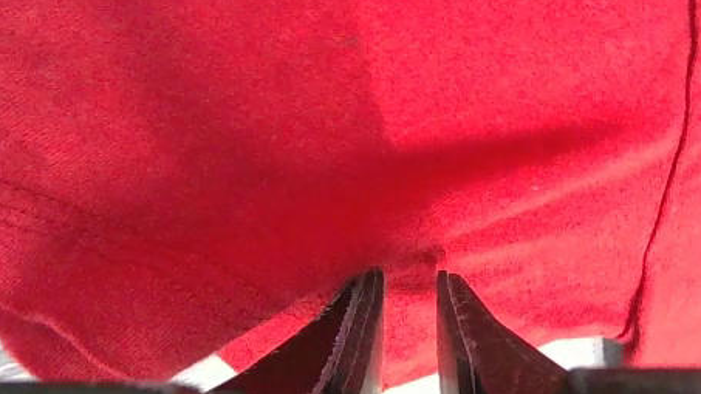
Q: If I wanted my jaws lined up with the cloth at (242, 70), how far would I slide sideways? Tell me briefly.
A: Best guess: 3.1 centimetres left.
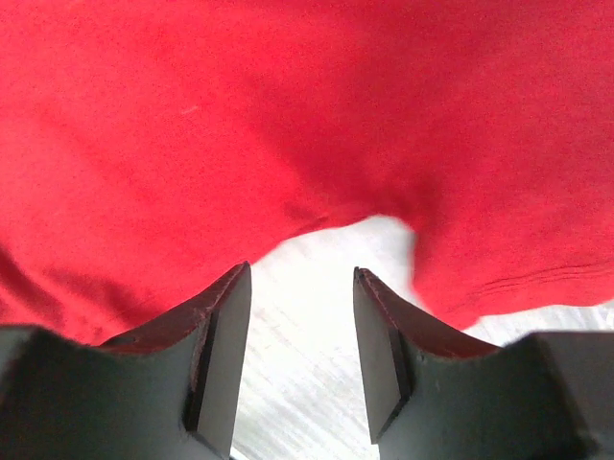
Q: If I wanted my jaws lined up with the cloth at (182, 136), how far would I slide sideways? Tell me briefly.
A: Best guess: 5.3 centimetres left.
